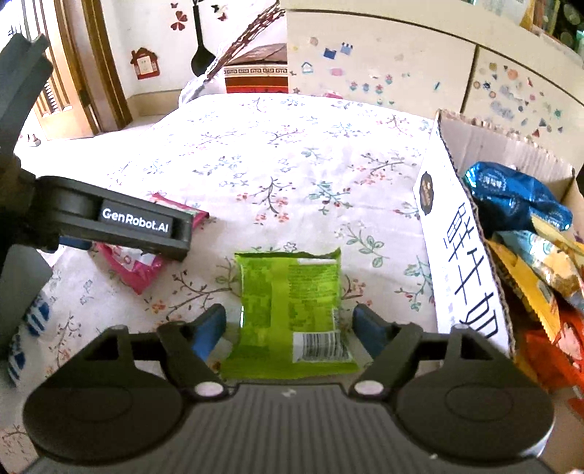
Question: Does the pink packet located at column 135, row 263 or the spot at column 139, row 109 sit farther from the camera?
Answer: The spot at column 139, row 109.

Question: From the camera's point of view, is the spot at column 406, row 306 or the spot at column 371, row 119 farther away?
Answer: The spot at column 371, row 119.

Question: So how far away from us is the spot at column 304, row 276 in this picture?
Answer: 13.8 centimeters.

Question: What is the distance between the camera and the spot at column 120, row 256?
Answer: 18.1 centimeters.

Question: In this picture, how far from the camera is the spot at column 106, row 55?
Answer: 74.9 centimeters.

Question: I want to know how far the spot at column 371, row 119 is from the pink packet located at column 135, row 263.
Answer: 31.7 centimeters.

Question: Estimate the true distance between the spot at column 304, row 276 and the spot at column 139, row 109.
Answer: 134.2 centimeters.

